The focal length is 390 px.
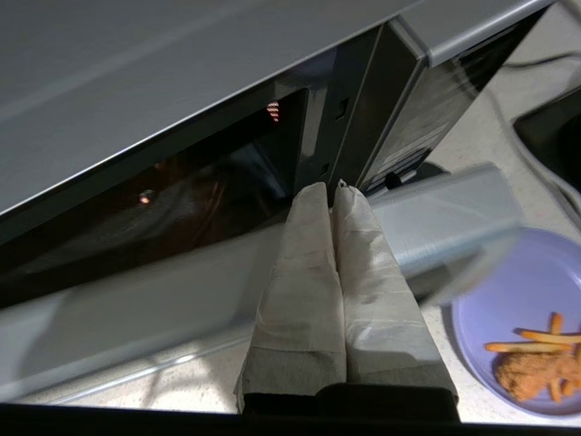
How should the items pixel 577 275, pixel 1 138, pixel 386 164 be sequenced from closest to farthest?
pixel 1 138, pixel 386 164, pixel 577 275

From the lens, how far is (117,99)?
6.70 inches

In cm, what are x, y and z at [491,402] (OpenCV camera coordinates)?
(20.4, 18.7, 39.2)

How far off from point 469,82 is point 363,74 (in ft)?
0.23

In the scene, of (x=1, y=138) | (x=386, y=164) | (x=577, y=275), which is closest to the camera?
(x=1, y=138)

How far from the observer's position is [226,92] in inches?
6.67

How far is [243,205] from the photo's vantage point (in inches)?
15.97

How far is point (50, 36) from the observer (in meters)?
0.18

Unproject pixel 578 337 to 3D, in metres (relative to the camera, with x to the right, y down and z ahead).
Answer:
(0.304, 0.126, 0.407)

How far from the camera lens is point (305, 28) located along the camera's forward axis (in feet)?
0.59

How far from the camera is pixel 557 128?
47.9 centimetres

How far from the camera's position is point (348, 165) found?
0.997 ft

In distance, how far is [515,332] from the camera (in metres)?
0.41

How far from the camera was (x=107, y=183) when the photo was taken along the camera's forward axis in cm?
17.2

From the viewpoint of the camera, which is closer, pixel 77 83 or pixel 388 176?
pixel 77 83

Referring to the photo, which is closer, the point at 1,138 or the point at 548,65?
the point at 1,138

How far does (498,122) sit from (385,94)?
13.68 inches

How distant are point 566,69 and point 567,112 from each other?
71 mm

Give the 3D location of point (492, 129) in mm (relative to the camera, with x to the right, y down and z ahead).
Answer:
(251, -110, 482)

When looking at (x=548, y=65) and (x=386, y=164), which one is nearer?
(x=386, y=164)

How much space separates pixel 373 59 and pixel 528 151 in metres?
0.37

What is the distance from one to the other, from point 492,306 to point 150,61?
1.333ft

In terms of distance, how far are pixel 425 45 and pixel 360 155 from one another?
0.11 metres
